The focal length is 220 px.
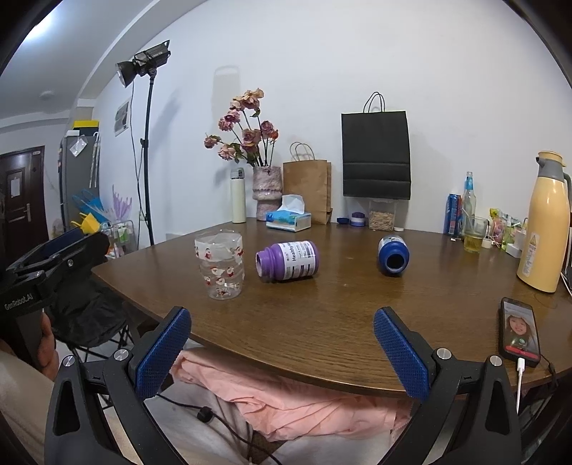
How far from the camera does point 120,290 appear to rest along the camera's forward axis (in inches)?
12.57

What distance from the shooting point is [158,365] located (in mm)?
68

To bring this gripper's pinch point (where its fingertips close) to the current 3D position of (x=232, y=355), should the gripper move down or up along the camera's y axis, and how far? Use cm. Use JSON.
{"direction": "down", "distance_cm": 8.5}

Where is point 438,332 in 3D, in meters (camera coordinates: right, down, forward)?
(0.197, 0.112, 0.209)

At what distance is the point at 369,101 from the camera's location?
0.730 metres

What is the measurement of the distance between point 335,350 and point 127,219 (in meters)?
2.204

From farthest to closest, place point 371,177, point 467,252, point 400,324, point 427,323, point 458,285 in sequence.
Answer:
point 371,177
point 467,252
point 458,285
point 427,323
point 400,324

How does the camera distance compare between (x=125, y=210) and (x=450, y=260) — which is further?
(x=125, y=210)

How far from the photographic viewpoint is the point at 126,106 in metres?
1.440

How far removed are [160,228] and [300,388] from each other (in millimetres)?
1605

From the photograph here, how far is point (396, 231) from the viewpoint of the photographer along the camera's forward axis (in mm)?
747

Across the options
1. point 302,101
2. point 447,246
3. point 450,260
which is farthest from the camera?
point 302,101

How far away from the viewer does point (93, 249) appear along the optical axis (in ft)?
0.384

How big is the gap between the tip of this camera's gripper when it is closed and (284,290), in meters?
0.222

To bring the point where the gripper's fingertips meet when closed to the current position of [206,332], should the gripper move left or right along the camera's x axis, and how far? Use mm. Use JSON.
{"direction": "left", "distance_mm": 94}

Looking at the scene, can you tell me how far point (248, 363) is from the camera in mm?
205

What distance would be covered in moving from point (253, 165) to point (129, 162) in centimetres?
146.7

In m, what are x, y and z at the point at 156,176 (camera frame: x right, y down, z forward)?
(-0.950, -0.500, 1.400)

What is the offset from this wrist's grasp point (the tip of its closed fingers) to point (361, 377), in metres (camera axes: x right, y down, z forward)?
(0.073, 0.089, 0.039)

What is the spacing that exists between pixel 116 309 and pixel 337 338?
3.548ft

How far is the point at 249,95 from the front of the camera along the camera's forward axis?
64.2 centimetres

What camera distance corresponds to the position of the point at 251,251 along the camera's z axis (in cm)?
54.6

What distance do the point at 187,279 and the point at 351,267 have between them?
12.79 inches

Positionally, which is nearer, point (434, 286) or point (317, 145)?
point (434, 286)

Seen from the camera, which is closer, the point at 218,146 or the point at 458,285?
the point at 458,285

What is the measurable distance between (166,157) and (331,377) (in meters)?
1.599

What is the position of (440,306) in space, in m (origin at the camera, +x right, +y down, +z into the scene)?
(0.240, 0.097, 0.261)
